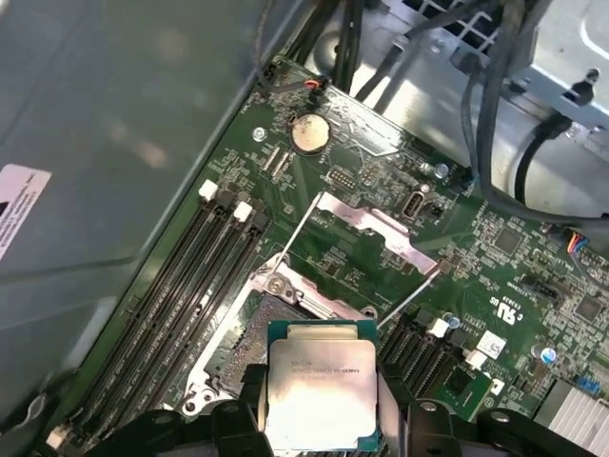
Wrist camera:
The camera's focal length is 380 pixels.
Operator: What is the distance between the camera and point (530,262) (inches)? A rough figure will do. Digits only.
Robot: 8
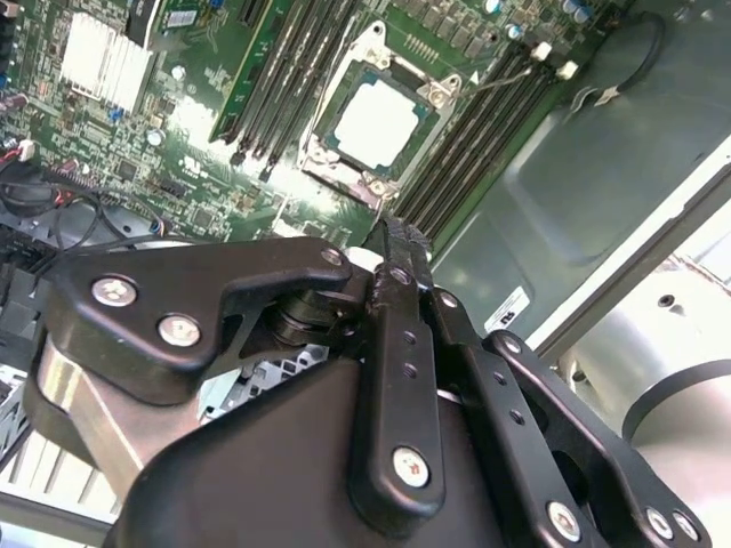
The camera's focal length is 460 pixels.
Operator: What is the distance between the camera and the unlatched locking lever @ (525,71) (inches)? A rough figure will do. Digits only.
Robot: 11
